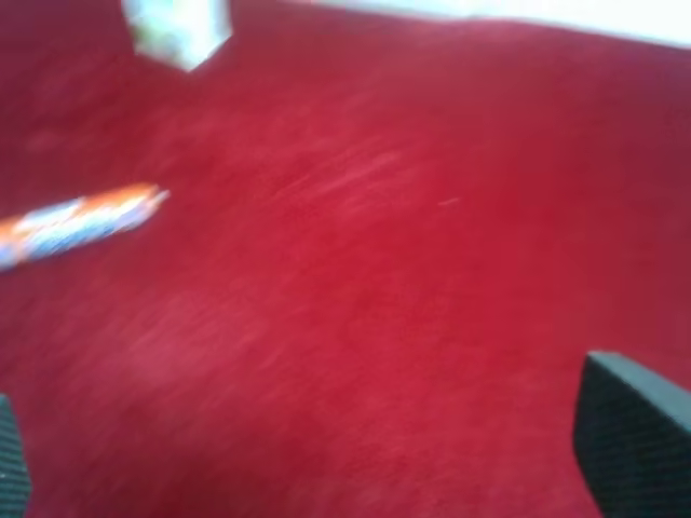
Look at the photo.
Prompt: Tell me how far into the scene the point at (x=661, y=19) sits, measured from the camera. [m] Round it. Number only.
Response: 0.60

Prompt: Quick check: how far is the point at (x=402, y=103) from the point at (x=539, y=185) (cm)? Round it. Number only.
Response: 14

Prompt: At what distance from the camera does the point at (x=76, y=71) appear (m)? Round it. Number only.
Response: 0.60

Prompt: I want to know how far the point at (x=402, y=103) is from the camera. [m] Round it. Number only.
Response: 0.56

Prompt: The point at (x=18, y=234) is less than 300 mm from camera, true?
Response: No.

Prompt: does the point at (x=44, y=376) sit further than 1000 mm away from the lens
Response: No.

